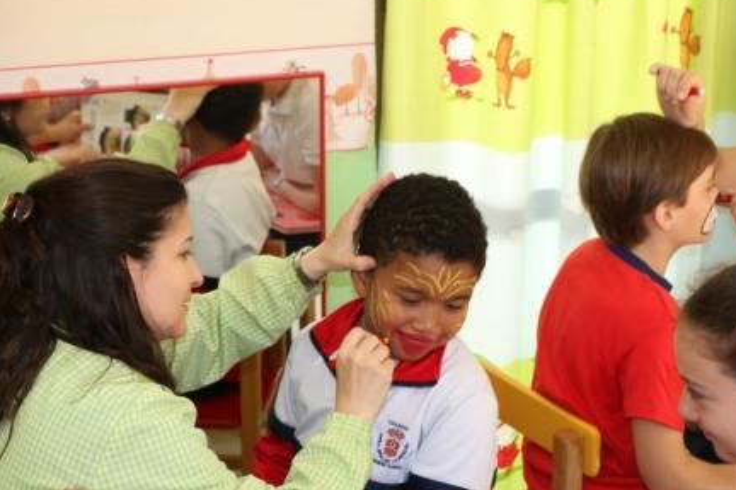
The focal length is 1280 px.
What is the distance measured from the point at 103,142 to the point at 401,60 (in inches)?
21.4

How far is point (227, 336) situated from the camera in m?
1.76

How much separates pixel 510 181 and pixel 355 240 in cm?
70

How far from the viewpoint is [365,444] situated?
1.45m

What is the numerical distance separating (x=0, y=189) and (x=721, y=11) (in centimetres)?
152

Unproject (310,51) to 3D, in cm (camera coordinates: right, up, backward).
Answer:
(-9, 32, -212)

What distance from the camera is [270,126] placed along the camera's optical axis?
207cm

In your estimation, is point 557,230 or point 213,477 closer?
point 213,477

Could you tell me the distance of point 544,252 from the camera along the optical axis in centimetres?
246

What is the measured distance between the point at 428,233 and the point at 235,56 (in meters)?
0.59

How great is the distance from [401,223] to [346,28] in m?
0.60

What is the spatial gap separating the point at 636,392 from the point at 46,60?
3.20ft

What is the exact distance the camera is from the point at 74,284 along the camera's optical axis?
4.61ft

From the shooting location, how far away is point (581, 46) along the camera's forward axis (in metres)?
2.35

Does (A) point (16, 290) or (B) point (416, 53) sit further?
(B) point (416, 53)

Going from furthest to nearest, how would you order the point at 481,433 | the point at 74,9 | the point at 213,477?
the point at 74,9, the point at 481,433, the point at 213,477

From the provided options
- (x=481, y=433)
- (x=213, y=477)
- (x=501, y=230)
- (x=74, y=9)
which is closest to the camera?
(x=213, y=477)

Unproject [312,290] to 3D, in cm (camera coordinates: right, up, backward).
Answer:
(-8, -6, -180)

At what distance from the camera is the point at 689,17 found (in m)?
2.51

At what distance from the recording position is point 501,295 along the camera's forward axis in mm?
2420

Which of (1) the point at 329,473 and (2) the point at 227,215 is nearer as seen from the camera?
(1) the point at 329,473

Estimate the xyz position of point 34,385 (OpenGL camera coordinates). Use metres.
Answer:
(-0.35, -0.15, -1.36)

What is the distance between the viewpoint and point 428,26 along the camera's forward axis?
7.20 ft
